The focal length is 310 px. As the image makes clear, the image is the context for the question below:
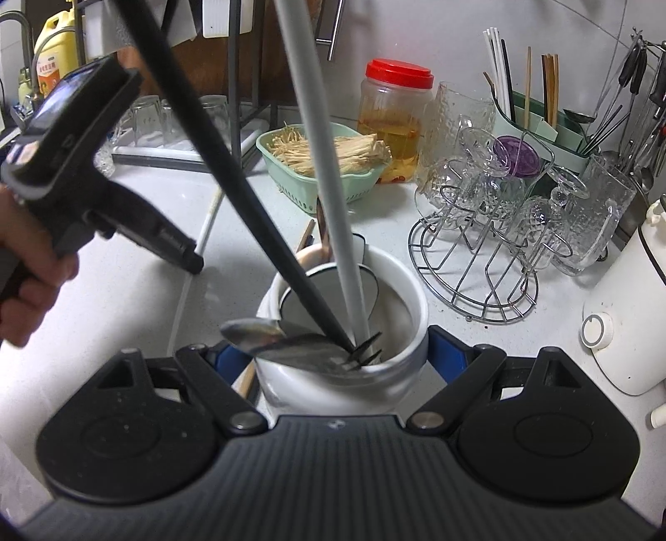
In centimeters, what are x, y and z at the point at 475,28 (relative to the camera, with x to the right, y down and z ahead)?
(19.8, -32.8, 32.2)

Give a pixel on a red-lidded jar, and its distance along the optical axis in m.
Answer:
(396, 108), 0.358 m

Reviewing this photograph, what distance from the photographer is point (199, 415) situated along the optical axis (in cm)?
5.2

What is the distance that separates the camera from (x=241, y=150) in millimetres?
395

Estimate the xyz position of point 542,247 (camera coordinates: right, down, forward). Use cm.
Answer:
(23.0, -0.9, 29.2)

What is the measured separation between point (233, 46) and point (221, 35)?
32 mm

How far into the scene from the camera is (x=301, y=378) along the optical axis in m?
0.099

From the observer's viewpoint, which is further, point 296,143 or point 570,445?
point 296,143

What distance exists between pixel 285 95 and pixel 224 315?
307 millimetres

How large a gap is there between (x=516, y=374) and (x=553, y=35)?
0.498 metres

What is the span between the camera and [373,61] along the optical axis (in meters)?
0.347

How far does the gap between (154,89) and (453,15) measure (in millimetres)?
486

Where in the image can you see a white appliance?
(624,325)

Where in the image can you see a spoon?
[254,333]

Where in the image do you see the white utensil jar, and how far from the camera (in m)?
(400,300), 0.130 m

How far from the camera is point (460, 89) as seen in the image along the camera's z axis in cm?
39.4

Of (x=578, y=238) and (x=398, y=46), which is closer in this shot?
(x=578, y=238)

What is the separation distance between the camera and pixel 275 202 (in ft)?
1.195

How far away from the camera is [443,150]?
14.79 inches

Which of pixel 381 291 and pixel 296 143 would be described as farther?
pixel 296 143

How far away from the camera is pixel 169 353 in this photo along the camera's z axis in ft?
0.702

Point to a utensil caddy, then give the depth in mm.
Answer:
(541, 121), 329 mm
